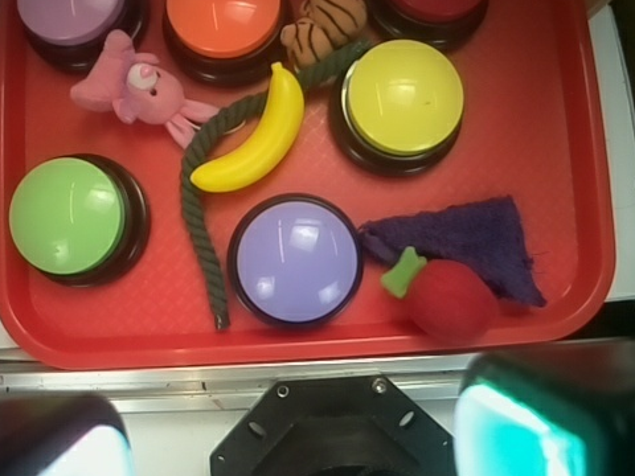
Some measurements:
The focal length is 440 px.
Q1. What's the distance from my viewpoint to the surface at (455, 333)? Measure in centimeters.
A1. approximately 25 cm

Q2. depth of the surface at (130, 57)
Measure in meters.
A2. approximately 0.26 m

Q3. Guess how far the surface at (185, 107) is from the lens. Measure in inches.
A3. approximately 11 in

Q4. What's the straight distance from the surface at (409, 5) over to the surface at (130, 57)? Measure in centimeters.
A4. approximately 18 cm

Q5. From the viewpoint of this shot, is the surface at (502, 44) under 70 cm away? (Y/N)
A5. Y

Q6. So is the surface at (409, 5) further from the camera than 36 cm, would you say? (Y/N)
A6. N

